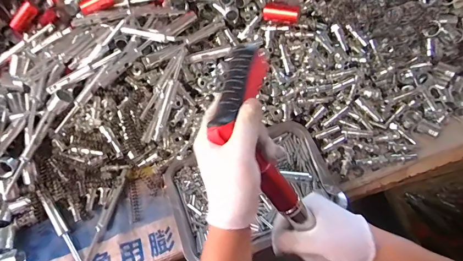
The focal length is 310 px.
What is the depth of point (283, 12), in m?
0.541
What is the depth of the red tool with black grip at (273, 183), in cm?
33.4
